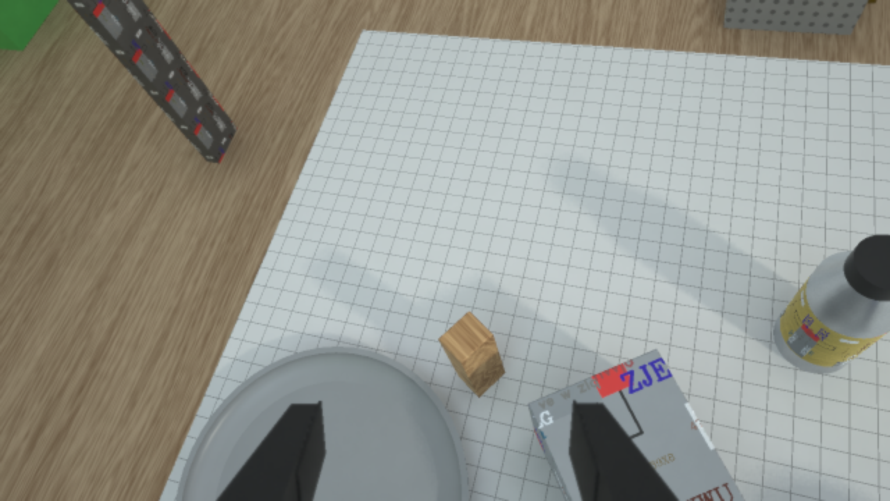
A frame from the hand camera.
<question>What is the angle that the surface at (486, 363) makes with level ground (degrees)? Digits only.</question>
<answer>90</answer>
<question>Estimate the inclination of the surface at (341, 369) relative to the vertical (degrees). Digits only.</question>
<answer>69</answer>
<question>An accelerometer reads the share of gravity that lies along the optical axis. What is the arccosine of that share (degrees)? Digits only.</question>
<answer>29</answer>
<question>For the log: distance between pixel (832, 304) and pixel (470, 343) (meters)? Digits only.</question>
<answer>0.188</answer>
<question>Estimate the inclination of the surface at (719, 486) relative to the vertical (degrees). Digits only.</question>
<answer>90</answer>
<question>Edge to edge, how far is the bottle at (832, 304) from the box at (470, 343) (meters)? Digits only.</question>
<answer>0.171</answer>
